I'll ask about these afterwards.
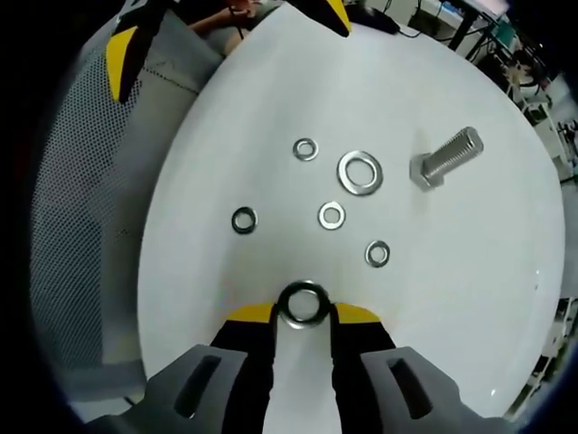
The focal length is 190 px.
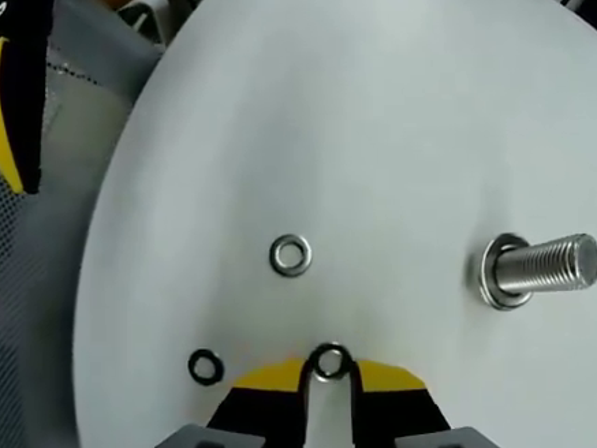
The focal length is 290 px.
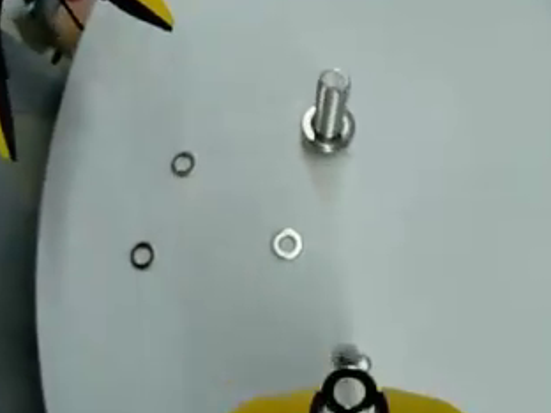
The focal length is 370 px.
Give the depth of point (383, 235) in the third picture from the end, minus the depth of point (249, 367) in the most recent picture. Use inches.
-3.2 inches
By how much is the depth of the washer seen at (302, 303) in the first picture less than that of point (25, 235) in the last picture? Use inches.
5.1 inches
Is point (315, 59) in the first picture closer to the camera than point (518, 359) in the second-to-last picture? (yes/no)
No
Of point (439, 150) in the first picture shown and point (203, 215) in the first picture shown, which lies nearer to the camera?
Point (439, 150) in the first picture shown
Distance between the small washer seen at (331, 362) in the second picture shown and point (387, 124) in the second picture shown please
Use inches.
4.8 inches
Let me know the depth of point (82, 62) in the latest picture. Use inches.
12.1 inches
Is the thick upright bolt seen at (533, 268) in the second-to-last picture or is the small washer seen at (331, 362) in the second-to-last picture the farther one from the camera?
The small washer
